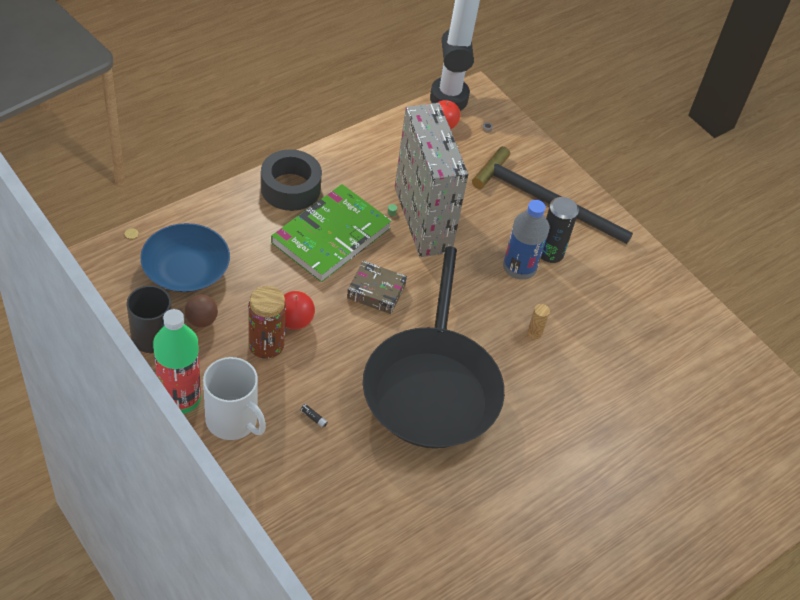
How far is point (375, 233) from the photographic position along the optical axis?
7.292ft

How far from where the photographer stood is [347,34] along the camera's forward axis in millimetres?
3885

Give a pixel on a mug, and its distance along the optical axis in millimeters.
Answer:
[232,386], 1971 millimeters

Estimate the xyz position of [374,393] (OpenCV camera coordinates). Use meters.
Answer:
(-0.043, 0.158, 2.017)

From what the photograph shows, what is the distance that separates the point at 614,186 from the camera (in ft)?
11.753

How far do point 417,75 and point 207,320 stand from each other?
194.3 centimetres

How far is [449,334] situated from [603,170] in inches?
66.78

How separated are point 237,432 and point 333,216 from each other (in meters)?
0.499

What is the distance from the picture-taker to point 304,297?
2.066m

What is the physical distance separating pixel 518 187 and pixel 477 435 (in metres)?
0.605

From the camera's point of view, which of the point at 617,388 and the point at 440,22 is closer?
the point at 617,388

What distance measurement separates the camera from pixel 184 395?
192.8cm

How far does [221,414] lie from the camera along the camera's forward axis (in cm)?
188.9

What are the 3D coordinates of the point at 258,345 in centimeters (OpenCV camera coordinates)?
(-23.9, 7.7, 201.9)

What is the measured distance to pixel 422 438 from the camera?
6.500ft

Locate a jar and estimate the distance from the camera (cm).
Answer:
[266, 322], 196.3 cm

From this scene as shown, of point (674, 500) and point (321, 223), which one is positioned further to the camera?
point (321, 223)

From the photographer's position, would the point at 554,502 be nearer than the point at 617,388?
Yes

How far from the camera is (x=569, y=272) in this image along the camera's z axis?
7.349ft
